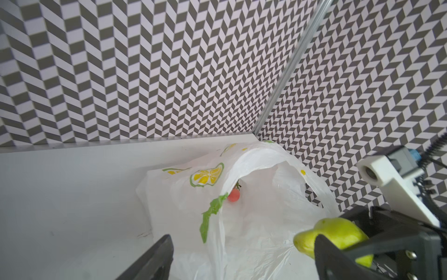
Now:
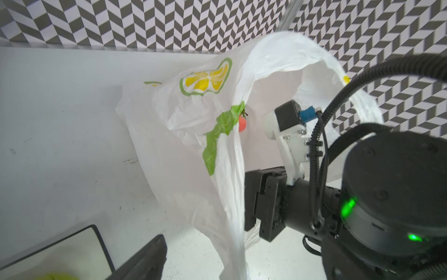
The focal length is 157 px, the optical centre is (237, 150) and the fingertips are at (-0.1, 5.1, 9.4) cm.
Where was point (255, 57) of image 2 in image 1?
[238, 165]
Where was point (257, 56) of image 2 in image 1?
[240, 164]
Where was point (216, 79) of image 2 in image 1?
[213, 175]
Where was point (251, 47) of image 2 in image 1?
[235, 159]
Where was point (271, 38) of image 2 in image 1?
[249, 153]
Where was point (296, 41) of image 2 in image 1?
[266, 152]
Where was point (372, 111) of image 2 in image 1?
[324, 191]
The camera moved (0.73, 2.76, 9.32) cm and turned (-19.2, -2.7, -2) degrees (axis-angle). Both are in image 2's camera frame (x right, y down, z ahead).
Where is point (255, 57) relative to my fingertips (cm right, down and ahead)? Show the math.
In image 1: (238, 165)
Lens distortion: small, but non-square pixels can throw off triangulation
Depth by eye ≈ 15.0 cm
Right of the camera ≈ 1.7 cm
Down from the camera ≈ -8.4 cm
From the fingertips = (right, down, depth) − fingertips = (1.7, -8.4, 15.0) − (-0.1, 5.1, 9.4) = (1.8, -13.5, 5.6) cm
Between the fingers? no
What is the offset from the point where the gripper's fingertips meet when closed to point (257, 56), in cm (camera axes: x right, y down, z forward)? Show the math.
In image 1: (240, 164)
Lens distortion: small, but non-square pixels can throw off triangulation
Depth by eye ≈ 15.2 cm
Right of the camera ≈ 1.9 cm
Down from the camera ≈ -8.6 cm
From the fingertips = (right, down, depth) − fingertips = (1.9, -8.6, 15.2) − (-0.1, 5.1, 9.4) = (2.0, -13.7, 5.8) cm
Between the fingers? no
